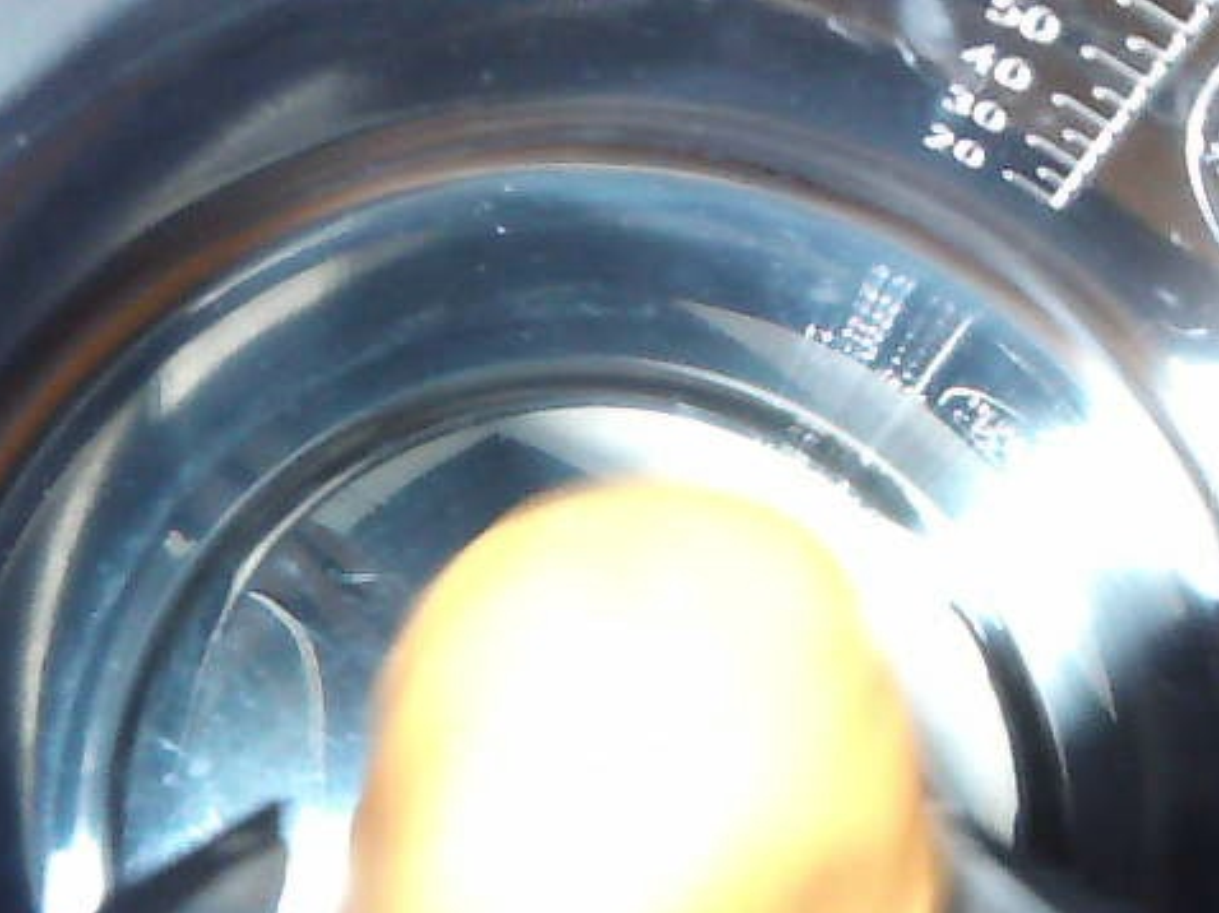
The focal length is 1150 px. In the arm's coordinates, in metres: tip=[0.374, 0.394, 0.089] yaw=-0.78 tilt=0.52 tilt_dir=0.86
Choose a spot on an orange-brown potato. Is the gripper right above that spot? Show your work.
Orange-brown potato: pixel (638, 814)
Where the gripper would land: (605, 827)
Offset right in the picture ≈ 0.004 m
Offset up in the picture ≈ 0.003 m
Picture right, in the arm's axes = (cos(yaw), sin(yaw)) = (cos(-0.78), sin(-0.78)) = (0.711, -0.703)
Picture up, in the arm's axes = (-sin(yaw), cos(yaw)) = (0.703, 0.711)
Move = offset right × picture right + offset up × picture up = 0.004 × (0.711, -0.703) + 0.003 × (0.703, 0.711) = (0.005, -0.001) m
New position = tip + move = (0.374, 0.394) + (0.005, -0.001) = (0.379, 0.393) m
Length of the move = √(0.005² + (-0.001)²) = 0.005 m
Lined up (within 0.02 m)? 0.005 < 0.02, so yes
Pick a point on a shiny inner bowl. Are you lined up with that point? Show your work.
Shiny inner bowl: pixel (24, 404)
Where the gripper would land: (605, 827)
Offset right in the picture ≈ -0.072 m
Offset up in the picture ≈ 0.050 m
Picture right, in the arm's axes = (cos(yaw), sin(yaw)) = (cos(-0.78), sin(-0.78)) = (0.711, -0.703)
Picture up, in the arm's axes = (-sin(yaw), cos(yaw)) = (0.703, 0.711)
Move = offset right × picture right + offset up × picture up = -0.072 × (0.711, -0.703) + 0.050 × (0.703, 0.711) = (-0.016, 0.086) m
New position = tip + move = (0.374, 0.394) + (-0.016, 0.086) = (0.358, 0.480) m
Length of the move = √((-0.016)² + 0.086²) = 0.087 m
Lined up (within 0.02 m)? 0.087 ≥ 0.02, so no
